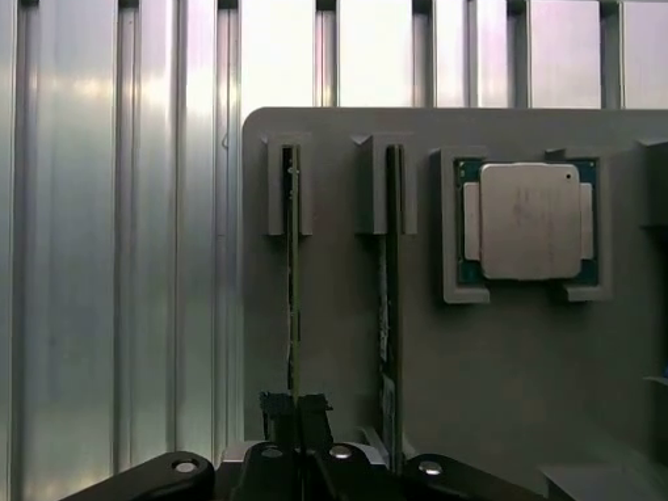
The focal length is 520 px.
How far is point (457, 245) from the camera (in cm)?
19.1
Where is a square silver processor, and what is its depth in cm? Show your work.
Location: (530, 211)
Edges: (531, 163), (531, 280)
Size in pixels = 280 − 163 = 117 px
Actual size ≈ 4.3 cm
Depth = focal length × actual size / size in pixels = 520 × 4.3 / 117 = 19.1 cm
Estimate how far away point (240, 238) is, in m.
0.203
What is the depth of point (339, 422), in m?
0.196
